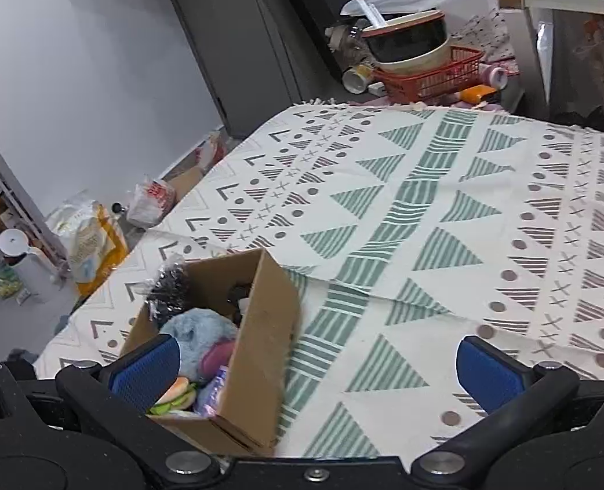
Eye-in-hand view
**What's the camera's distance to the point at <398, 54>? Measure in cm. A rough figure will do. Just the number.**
72

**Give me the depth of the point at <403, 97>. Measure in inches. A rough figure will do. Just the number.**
30

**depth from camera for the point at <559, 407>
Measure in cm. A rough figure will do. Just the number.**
7

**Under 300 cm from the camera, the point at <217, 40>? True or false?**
true

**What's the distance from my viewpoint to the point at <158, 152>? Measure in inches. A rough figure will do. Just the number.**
67

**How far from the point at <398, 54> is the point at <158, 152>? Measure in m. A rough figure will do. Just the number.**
1.26

